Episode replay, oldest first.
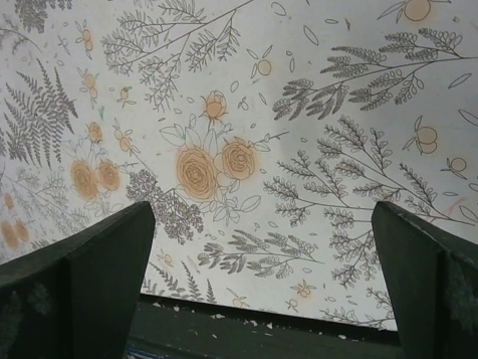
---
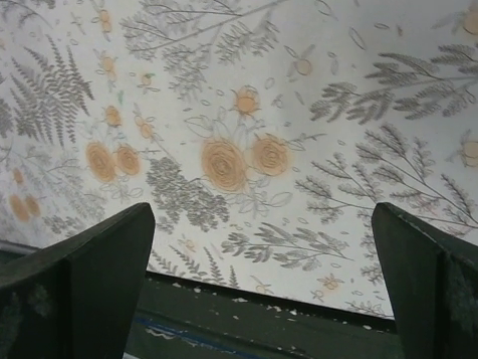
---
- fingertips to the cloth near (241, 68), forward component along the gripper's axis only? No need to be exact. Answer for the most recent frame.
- ~0.12 metres.
